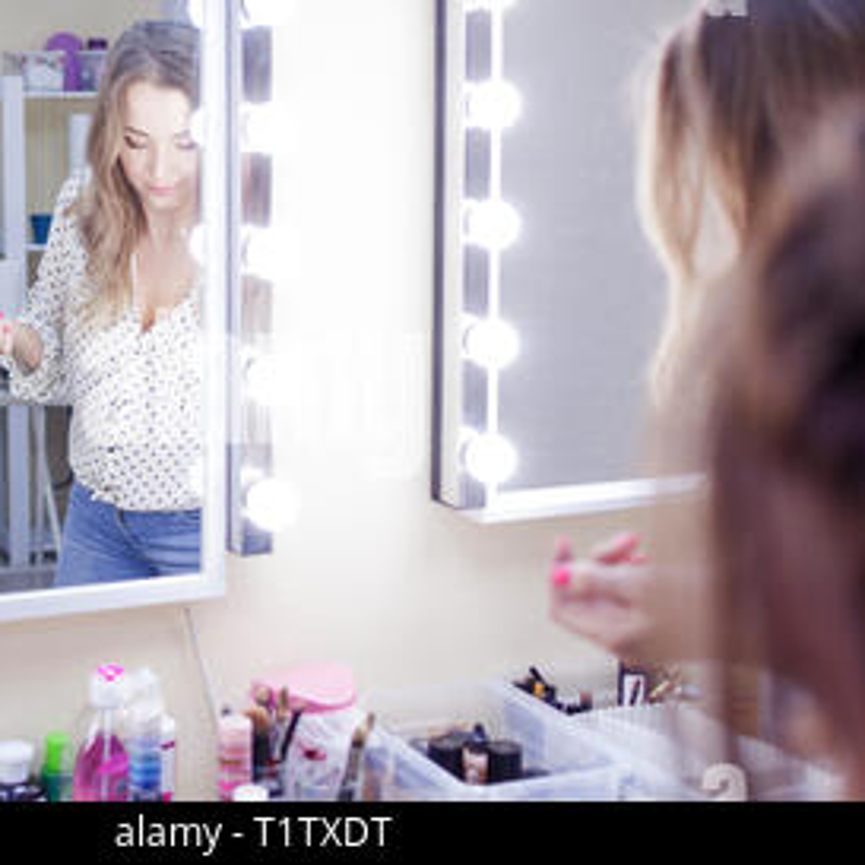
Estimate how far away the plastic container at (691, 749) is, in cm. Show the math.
Edge pixels: (574, 717), (839, 796)
Physical size ~ 24.4 cm
Size in the image = sqrt((839 - 574)**2 + (796 - 717)**2) = 277 px
Focal length ~ 1430 px
Depth = focal length * physical size / size in the image = 1430 * 24.4 / 277 = 126.0 cm
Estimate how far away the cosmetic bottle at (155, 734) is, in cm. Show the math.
Edge pixels: (152, 670), (152, 800)
Physical size ~ 10.6 cm
Size in the image = 800 - 670 = 130 px
Depth = focal length * physical size / size in the image = 1430 * 10.6 / 130 = 116.6 cm
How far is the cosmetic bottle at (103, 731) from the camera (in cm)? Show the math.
Edge pixels: (101, 666), (100, 801)
Physical size ~ 10.9 cm
Size in the image = sqrt((101 - 100)**2 + (801 - 666)**2) = 135 px
Depth = focal length * physical size / size in the image = 1430 * 10.9 / 135 = 115.5 cm
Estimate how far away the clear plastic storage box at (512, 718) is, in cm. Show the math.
Edge pixels: (365, 761), (616, 763)
Physical size ~ 22.4 cm
Size in the image = sqrt((616 - 365)**2 + (763 - 761)**2) = 251 px
Depth = focal length * physical size / size in the image = 1430 * 22.4 / 251 = 127.6 cm
